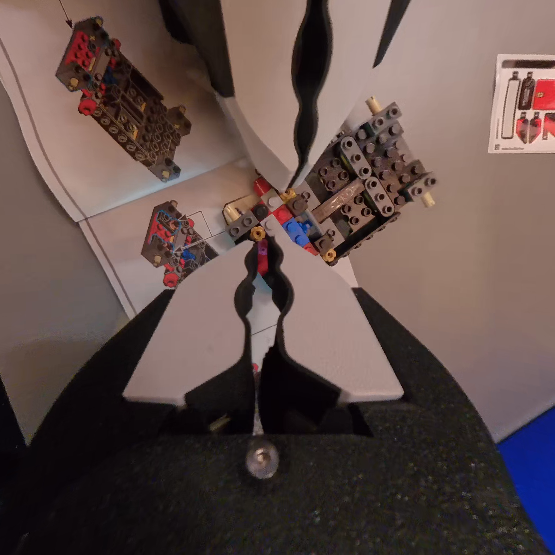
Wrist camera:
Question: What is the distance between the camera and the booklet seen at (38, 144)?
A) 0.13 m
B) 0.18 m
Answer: A

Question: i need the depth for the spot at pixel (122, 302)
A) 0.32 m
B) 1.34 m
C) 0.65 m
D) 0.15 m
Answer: D

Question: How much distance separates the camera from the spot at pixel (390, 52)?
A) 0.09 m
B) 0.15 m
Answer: B

